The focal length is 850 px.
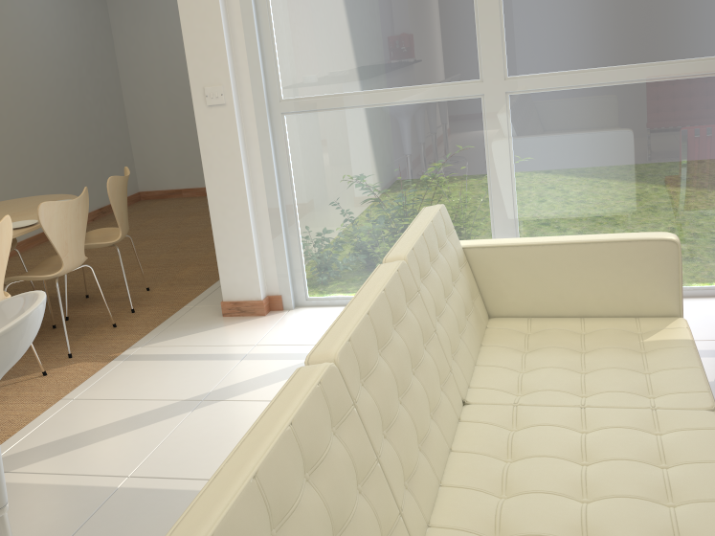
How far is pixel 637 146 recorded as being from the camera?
450cm

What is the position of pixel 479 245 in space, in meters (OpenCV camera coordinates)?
(0.47, -0.09, 3.30)

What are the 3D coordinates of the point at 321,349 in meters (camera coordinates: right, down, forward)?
(-0.08, 0.18, 1.90)

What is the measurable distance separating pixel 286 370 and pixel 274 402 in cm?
263

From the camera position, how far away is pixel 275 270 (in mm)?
5164

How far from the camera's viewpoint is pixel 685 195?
14.8ft

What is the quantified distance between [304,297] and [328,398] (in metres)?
3.50

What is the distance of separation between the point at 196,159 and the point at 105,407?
5851 millimetres

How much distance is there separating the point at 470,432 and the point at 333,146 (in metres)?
2.76

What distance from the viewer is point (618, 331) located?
10.2 ft

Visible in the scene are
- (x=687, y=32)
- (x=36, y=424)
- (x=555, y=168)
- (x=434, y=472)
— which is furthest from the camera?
(x=555, y=168)

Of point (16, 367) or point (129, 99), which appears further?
point (129, 99)

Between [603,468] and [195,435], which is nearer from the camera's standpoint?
[603,468]

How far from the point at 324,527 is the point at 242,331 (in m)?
3.43

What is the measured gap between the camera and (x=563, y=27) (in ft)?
14.5

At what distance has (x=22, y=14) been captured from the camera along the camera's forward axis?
787 cm

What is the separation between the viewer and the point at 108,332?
205 inches

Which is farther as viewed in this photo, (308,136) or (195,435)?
(308,136)

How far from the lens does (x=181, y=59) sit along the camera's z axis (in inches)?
365

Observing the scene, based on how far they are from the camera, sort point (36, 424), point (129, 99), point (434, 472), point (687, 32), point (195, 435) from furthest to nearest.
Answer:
point (129, 99), point (687, 32), point (36, 424), point (195, 435), point (434, 472)

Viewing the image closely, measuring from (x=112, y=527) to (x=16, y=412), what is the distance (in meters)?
1.40

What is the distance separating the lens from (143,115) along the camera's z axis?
9.57 m

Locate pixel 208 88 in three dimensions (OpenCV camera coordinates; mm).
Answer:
(-861, -1034, 4828)
